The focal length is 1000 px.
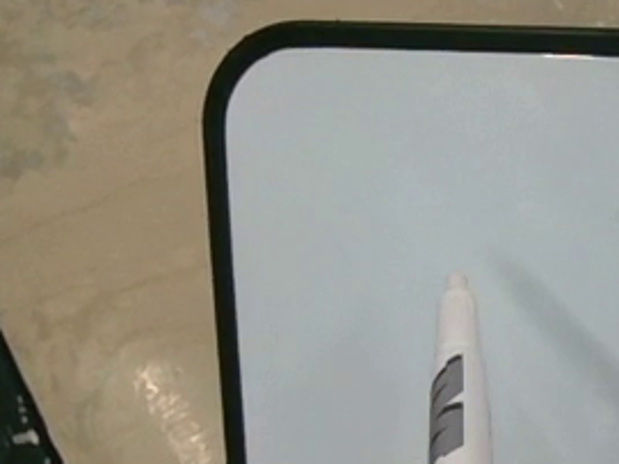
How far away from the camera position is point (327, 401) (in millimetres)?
231

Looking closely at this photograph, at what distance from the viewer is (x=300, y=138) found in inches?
8.67

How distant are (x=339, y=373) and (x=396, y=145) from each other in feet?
0.179

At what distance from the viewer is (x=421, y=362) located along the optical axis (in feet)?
0.728

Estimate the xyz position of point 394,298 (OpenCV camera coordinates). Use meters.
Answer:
(0.019, 0.015, 0.220)

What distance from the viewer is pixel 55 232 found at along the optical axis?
18.05 inches

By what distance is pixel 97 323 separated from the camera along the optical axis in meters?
0.437

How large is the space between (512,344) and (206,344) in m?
0.224

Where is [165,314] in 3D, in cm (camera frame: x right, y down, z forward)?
(-5.8, 3.5, 42.9)

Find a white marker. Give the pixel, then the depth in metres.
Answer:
[455, 385], 0.157 metres

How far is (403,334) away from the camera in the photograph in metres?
0.222

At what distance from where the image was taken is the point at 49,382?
43.5 centimetres

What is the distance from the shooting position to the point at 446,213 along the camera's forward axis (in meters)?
0.212

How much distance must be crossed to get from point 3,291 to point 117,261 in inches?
2.10

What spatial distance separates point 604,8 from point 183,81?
0.187m
